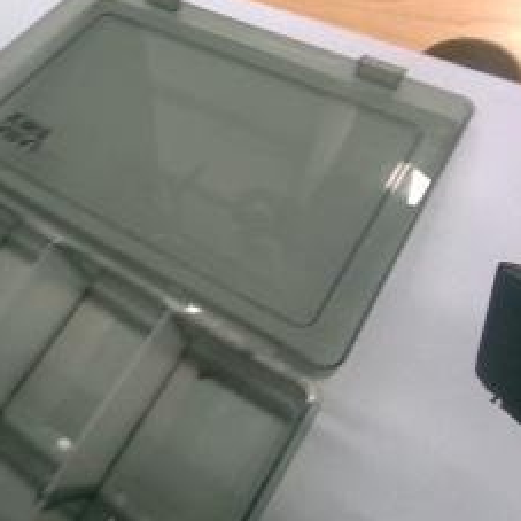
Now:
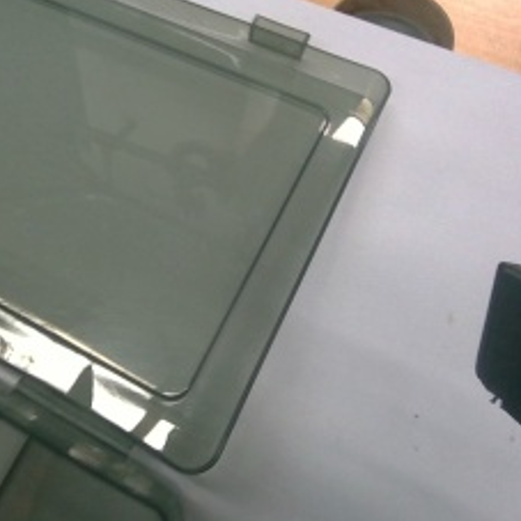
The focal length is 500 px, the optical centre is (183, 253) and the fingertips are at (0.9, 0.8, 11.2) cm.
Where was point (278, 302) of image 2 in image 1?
[379, 271]
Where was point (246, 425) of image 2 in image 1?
[359, 360]
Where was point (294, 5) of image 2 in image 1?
[390, 50]
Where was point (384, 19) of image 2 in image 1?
[462, 64]
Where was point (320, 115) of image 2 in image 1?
[412, 132]
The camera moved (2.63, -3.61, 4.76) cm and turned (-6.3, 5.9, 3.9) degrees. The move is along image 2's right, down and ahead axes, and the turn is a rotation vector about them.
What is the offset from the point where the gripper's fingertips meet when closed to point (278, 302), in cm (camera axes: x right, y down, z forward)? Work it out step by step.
Same point in image 1: (379, 271)
Lens distortion: small
Without the rotation = (379, 271) rotated by (6.3, -5.9, -3.9) degrees = (321, 205)
Parallax in y = 205 - 302 = -97 px
Pixels from centre = 205 - 253 = -48 px
Depth = (focal length × move down - pixels from centre × move ahead) / parallax = (500 × (-3.61) - (-48) × 4.76) / (-97) = (-1805 - (-228.48)) / (-97) = -1576.52 / (-97) = 16.3 cm
Right of the camera = (x - centre x) × depth / focal length = (278 - 183) × 16.3 / 500 = 3.1 cm
Down from the camera = (y - centre y) × depth / focal length = (302 - 253) × 16.3 / 500 = 1.6 cm
From the fingertips = (right, down, depth) - fingertips = (3.1, 1.6, 16.3) - (0.9, 0.8, 11.2) = (2.2, 0.8, 5.1) cm
Between the fingers? no
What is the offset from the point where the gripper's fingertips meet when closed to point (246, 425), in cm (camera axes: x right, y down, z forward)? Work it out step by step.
Same point in image 1: (359, 360)
Lens distortion: small
Without the rotation = (359, 360) rotated by (6.3, -5.9, -3.9) degrees = (305, 291)
Parallax in y = 291 - 425 = -134 px
Pixels from centre = 291 - 253 = 38 px
Depth = (focal length × move down - pixels from centre × move ahead) / parallax = (500 × (-3.61) - 38 × 4.76) / (-134) = (-1805 - 180.88) / (-134) = -1985.88 / (-134) = 14.8 cm
Right of the camera = (x - centre x) × depth / focal length = (246 - 183) × 14.8 / 500 = 1.9 cm
Down from the camera = (y - centre y) × depth / focal length = (425 - 253) × 14.8 / 500 = 5.1 cm
From the fingertips = (right, down, depth) - fingertips = (1.9, 5.1, 14.8) - (0.9, 0.8, 11.2) = (1.0, 4.3, 3.6) cm
Between the fingers? no
